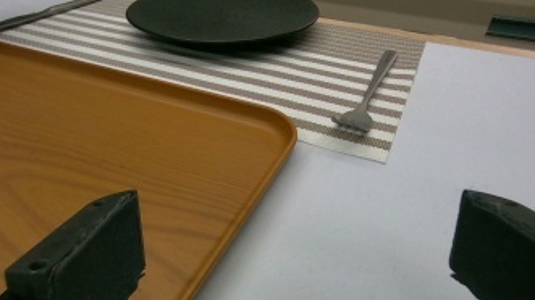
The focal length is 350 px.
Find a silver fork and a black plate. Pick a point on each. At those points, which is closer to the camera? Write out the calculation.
Silver fork: pixel (356, 120), depth ≈ 25.3 cm
Black plate: pixel (201, 15), depth ≈ 40.4 cm
Compare the depths: 25.3 < 40.4
Closer to the camera: silver fork
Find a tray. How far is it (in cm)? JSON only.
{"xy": [54, 131], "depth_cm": 23.1}
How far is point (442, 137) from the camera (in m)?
0.244
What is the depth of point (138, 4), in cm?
39.4
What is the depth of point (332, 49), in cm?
36.3
